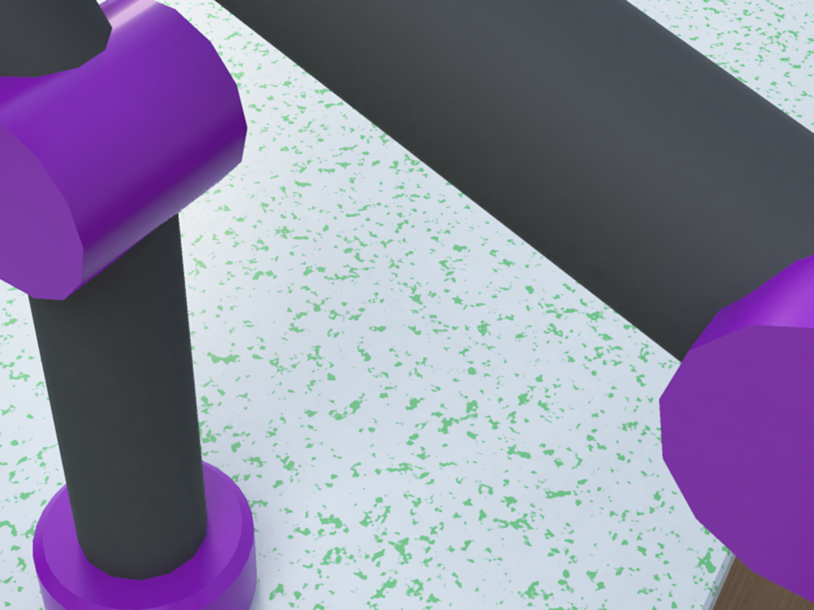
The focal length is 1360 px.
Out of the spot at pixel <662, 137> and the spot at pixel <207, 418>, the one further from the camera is the spot at pixel <207, 418>.
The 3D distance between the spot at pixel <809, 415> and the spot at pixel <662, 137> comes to 4.9 cm.
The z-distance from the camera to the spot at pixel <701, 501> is 22.4 cm.
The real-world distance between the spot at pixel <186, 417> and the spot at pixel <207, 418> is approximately 13.4 cm.
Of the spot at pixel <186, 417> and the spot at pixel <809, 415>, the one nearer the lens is the spot at pixel <809, 415>.
